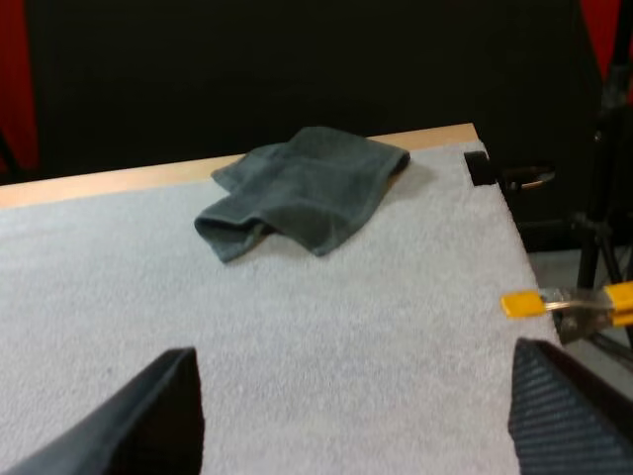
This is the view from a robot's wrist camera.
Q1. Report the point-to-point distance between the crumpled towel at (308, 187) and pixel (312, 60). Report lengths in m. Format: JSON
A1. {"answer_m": 0.573}

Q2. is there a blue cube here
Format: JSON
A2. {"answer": false}

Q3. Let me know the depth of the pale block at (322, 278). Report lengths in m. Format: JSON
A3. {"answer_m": null}

